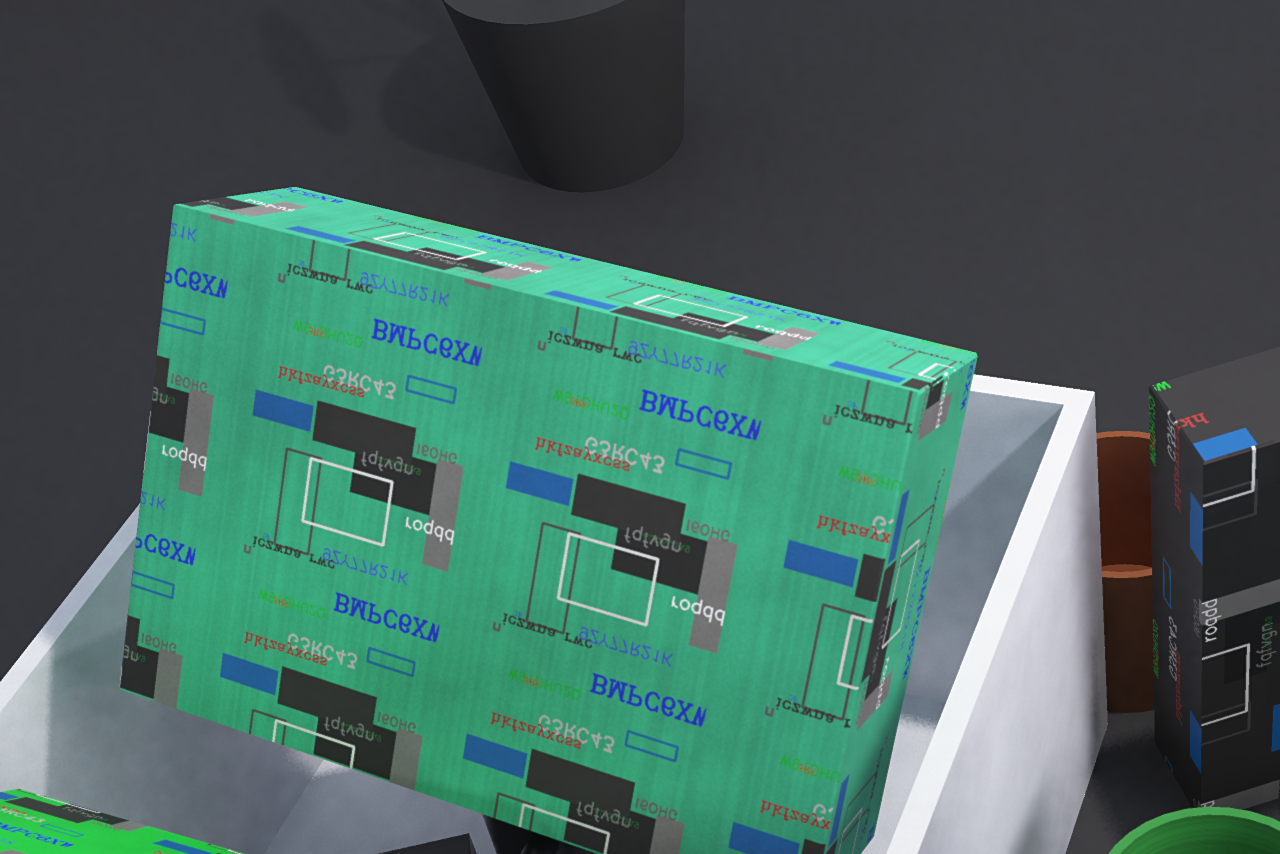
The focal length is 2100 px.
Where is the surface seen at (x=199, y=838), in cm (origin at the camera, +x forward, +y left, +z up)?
(77.4, 16.2, -15.1)

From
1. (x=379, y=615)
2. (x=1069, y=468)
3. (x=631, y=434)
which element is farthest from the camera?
(x=1069, y=468)

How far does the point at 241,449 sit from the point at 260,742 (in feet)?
0.723

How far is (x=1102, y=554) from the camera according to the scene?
844mm

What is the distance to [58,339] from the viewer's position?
3.586ft

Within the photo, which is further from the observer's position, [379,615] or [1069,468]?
[1069,468]

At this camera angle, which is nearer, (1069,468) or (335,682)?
(335,682)

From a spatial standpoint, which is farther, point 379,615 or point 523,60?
point 523,60

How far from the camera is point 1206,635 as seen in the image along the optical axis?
688 mm

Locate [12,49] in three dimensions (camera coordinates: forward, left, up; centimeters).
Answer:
(132.9, 39.6, 23.8)

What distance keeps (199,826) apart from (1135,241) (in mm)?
514

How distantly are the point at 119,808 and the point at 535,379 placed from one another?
0.258 meters

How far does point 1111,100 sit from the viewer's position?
3.564ft

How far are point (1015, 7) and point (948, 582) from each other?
504 mm

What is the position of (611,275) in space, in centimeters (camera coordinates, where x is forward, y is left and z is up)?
(61.6, 0.8, 4.4)

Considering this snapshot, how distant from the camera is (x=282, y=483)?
2.007ft

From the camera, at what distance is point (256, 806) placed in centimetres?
80.6

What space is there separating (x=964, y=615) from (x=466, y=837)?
200 millimetres

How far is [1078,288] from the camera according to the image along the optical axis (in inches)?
38.67

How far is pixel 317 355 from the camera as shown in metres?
0.600

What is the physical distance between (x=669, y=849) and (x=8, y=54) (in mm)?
914

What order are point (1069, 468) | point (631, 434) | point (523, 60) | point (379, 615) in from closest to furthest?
point (631, 434)
point (379, 615)
point (1069, 468)
point (523, 60)

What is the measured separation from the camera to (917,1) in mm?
1188
